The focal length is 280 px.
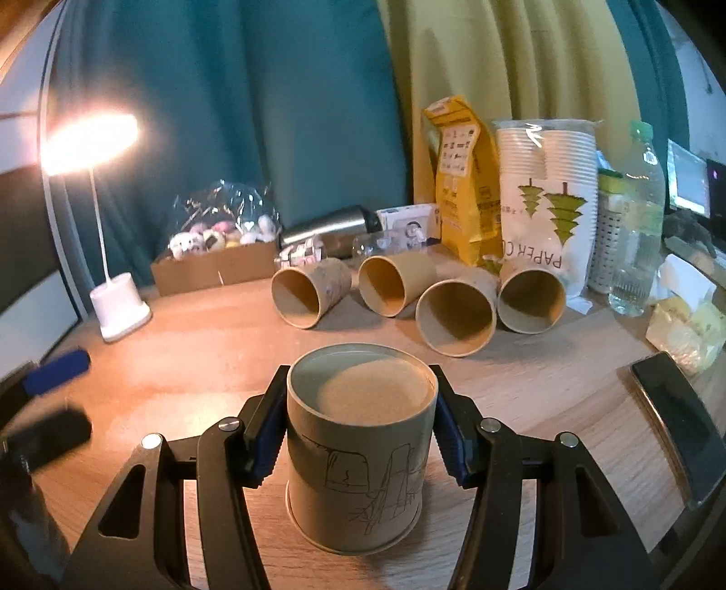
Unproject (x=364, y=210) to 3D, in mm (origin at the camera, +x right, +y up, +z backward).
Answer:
(8, 151, -466)

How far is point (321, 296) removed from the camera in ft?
0.945

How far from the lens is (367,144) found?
17.48 inches

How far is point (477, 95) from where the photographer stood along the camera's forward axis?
41.1cm

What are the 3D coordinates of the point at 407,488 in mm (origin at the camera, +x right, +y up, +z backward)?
(19, -76, -92)

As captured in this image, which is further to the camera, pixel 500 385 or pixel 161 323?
pixel 161 323

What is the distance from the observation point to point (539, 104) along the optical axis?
395 mm

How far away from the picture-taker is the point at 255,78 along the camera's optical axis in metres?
0.368

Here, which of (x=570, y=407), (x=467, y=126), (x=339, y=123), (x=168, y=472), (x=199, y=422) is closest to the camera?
(x=168, y=472)

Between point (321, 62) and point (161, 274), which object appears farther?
point (161, 274)

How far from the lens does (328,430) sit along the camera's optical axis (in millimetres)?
79

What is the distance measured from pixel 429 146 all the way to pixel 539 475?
0.514 metres

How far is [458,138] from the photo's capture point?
1.221 feet

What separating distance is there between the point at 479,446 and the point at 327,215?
0.463 meters

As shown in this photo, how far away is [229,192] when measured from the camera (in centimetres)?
45.5

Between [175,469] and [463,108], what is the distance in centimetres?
44.1

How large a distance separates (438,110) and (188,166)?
0.458m

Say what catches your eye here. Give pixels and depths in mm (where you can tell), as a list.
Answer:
- yellow bag [463, 182]: 363 mm
- steel flask [327, 232]: 449 mm
- cardboard box [213, 268]: 431 mm
- phone [681, 422]
- tan paper cup [359, 459]: 79 mm
- wooden table [195, 363]: 266 mm
